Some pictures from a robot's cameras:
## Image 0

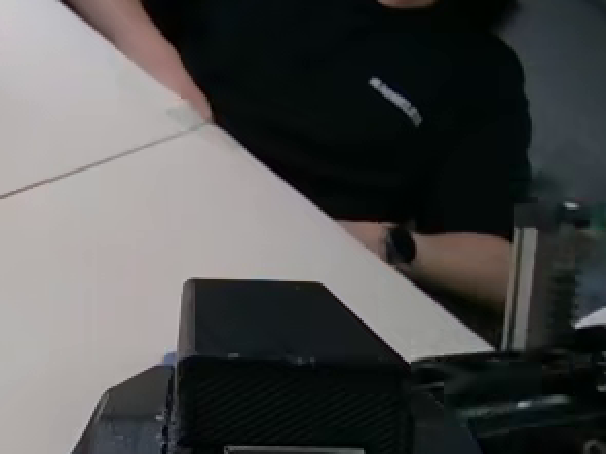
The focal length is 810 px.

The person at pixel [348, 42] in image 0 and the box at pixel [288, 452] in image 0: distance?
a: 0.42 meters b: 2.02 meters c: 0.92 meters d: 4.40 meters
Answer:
c
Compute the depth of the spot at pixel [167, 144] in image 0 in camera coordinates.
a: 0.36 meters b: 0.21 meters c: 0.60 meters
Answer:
c
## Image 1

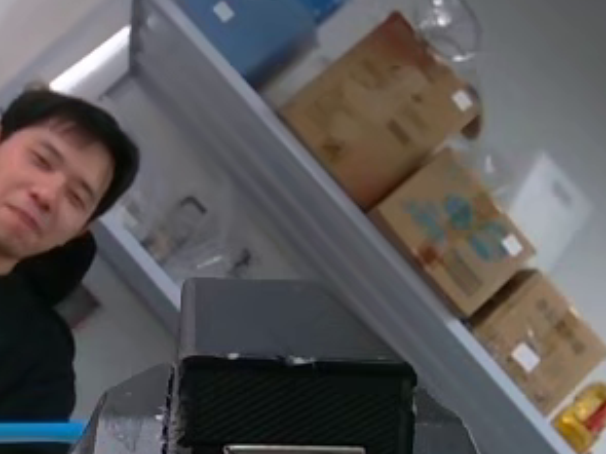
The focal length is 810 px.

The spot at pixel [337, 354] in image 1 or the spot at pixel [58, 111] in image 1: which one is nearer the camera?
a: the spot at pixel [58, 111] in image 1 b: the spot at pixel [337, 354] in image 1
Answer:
b
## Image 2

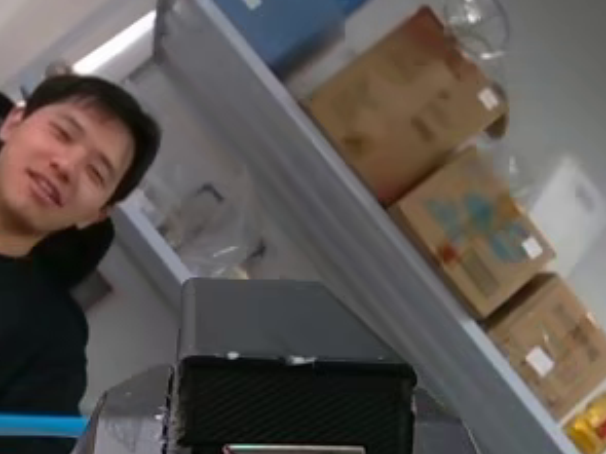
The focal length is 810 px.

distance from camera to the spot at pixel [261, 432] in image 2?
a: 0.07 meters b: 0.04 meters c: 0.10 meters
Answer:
a
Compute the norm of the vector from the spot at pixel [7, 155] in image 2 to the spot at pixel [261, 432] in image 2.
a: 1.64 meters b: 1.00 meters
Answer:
b
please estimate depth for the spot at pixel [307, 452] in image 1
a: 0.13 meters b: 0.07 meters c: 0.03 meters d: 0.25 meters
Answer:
b
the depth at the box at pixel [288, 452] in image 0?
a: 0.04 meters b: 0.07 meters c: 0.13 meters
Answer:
b
